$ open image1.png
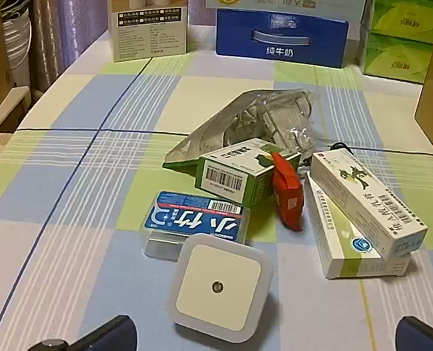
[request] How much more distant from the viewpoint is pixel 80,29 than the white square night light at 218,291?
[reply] 53.7 inches
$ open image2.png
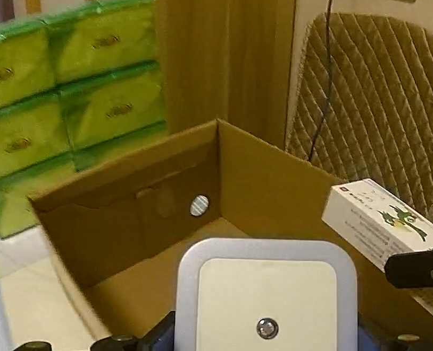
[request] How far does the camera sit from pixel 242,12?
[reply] 31.9 inches
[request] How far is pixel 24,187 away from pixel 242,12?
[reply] 23.0 inches
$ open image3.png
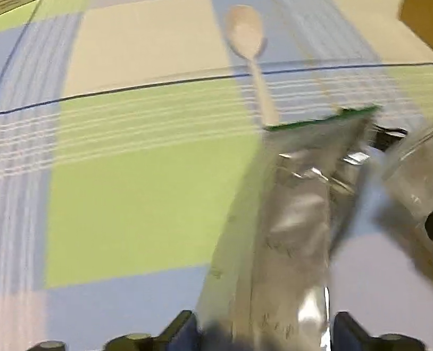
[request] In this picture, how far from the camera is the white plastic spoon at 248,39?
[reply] 13.9 inches
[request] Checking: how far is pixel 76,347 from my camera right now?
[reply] 7.0 inches
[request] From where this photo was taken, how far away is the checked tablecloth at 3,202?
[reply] 9.5 inches
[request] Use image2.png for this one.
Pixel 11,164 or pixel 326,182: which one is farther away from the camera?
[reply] Pixel 11,164
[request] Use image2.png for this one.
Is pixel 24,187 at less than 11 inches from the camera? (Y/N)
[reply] N
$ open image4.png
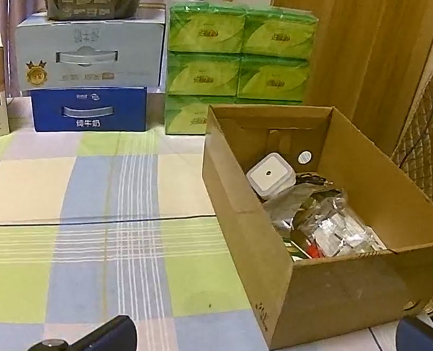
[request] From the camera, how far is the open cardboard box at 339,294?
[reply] 13.8 inches
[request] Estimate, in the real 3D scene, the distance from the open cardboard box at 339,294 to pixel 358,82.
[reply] 31.9 inches
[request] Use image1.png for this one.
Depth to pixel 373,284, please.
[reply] 11.9 inches
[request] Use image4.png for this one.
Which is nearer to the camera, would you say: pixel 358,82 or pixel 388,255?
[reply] Pixel 388,255
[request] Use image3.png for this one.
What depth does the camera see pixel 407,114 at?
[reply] 11.7 inches
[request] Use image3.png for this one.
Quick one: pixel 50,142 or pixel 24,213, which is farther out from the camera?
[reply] Pixel 50,142
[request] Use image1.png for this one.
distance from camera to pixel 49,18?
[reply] 60.3 inches
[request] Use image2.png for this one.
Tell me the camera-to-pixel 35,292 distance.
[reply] 15.2 inches
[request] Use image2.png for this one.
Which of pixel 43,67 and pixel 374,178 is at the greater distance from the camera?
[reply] Pixel 374,178
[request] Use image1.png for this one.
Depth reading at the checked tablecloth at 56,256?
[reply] 12.8 inches
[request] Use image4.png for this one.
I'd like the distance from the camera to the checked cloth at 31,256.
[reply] 18.4 inches
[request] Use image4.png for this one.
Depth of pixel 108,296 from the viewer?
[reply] 16.9 inches
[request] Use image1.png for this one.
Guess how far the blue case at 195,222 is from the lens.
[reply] 12.4 inches
